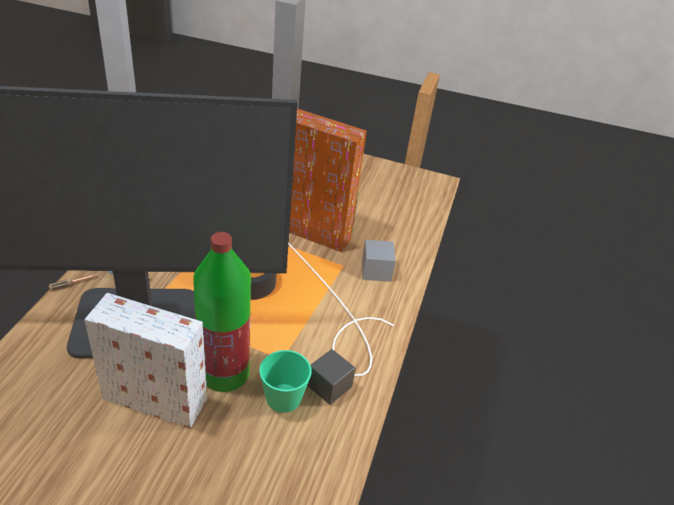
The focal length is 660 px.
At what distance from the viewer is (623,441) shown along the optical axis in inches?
86.70

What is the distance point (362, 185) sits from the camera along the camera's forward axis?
164.0 centimetres

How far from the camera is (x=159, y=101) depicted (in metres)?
0.933

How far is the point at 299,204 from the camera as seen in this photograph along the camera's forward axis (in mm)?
1412

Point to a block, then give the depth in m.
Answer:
[331, 376], 1.113 m

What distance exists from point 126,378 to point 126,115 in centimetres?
40.7

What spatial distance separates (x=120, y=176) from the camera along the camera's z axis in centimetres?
101.0

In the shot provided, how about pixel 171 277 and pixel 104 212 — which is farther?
pixel 171 277

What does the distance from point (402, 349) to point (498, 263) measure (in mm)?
1684

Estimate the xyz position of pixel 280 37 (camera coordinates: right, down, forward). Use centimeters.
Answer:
(-22.0, -84.6, 259.1)

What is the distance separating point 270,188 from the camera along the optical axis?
104.9cm

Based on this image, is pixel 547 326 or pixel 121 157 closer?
pixel 121 157

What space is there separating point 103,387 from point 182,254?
0.252 metres

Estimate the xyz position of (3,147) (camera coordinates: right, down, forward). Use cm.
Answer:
(-48.6, -15.3, 96.1)

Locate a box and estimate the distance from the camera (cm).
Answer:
[325, 179], 134.2 cm

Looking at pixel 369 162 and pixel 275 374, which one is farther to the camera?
pixel 369 162

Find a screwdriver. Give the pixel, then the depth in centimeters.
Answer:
[67,283], 127.9 centimeters

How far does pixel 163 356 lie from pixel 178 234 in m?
0.221

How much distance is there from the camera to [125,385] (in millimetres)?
1053

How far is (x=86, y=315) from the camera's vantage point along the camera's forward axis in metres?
1.224
